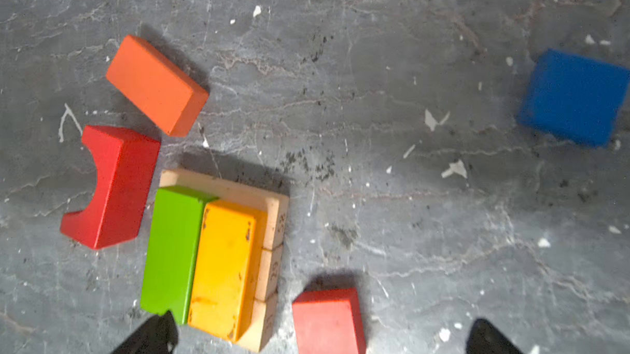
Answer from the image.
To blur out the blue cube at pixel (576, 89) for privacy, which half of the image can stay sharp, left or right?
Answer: left
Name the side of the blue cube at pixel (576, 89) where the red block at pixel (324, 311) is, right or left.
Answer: left
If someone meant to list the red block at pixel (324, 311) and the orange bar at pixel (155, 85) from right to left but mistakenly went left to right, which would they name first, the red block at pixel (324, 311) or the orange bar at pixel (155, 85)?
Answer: the orange bar
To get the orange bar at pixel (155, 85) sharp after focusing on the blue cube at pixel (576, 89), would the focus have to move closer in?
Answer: no
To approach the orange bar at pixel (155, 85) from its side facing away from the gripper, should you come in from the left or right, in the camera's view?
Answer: left
